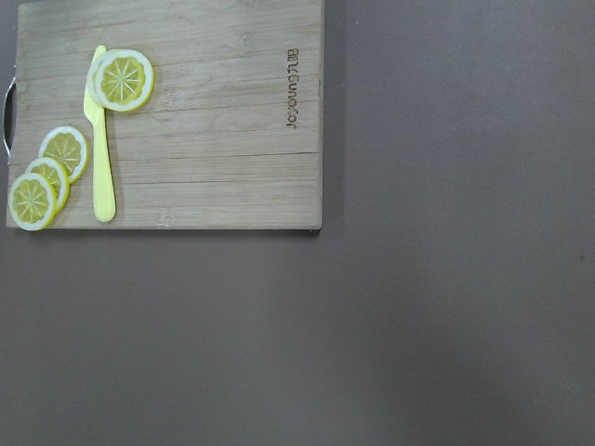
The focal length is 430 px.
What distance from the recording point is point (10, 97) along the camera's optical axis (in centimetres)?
46.9

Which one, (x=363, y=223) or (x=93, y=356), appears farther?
(x=93, y=356)

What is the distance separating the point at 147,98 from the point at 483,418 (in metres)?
0.395

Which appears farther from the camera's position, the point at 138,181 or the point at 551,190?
the point at 138,181

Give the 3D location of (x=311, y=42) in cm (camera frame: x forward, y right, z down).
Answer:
(36.7, 1.1, -15.3)

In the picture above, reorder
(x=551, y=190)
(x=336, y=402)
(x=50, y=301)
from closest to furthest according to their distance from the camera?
(x=551, y=190)
(x=336, y=402)
(x=50, y=301)

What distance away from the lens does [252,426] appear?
0.376m

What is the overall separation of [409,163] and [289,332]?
6.92 inches

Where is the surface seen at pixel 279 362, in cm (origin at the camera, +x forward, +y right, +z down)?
(37.4, -1.7, 12.3)

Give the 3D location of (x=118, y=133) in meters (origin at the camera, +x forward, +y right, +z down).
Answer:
(0.411, -0.172, -0.084)

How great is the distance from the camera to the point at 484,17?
1.139ft

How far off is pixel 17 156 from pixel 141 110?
15.1cm

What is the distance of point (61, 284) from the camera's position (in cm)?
43.7

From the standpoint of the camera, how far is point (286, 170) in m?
0.366

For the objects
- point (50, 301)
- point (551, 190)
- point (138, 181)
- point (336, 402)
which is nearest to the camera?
point (551, 190)

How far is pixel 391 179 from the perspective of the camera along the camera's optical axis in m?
0.358

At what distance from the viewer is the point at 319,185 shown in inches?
14.21

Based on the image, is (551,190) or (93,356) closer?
(551,190)

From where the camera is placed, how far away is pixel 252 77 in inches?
14.93

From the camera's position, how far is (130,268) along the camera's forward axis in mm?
418

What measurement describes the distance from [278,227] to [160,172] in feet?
0.410

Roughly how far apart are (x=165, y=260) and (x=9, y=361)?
0.210 meters

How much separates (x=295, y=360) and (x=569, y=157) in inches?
10.68
